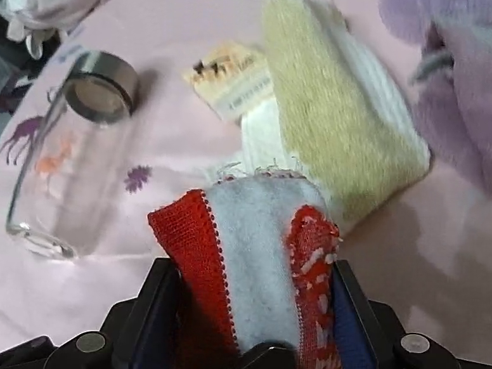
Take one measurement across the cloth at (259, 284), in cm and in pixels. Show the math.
True size: about 4.0 cm
Opposite edges: (183, 296), (329, 274)
Apparent size = sqrt((329 - 183)^2 + (296 - 274)^2) = 148 px
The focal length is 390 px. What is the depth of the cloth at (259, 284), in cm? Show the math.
Distance from the camera = focal length * true size / apparent size = 390 * 4.0 / 148 = 10.5 cm
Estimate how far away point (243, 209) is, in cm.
10.1
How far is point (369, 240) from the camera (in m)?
0.192
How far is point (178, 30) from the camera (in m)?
0.379
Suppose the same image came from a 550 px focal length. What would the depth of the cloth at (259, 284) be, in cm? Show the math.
Distance from the camera = focal length * true size / apparent size = 550 * 4.0 / 148 = 14.9 cm
